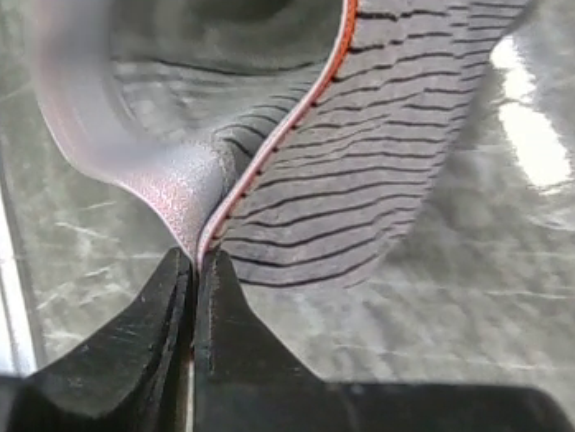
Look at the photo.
> Which is more close to camera, the spot at x=508, y=332 or the spot at x=364, y=404?
The spot at x=364, y=404.
> Compute the depth of the spot at x=15, y=137 in camera coordinates. Answer in inches.
17.3 inches.
> Checking: how far is the spot at x=409, y=342 from my camera right now (inches)?
13.4 inches.
> How far from the camera would you say the spot at x=485, y=327 is (inches)?
13.0 inches.
> What depth would a depth sensor at the camera report for the spot at x=455, y=164 (inches)?
13.4 inches.
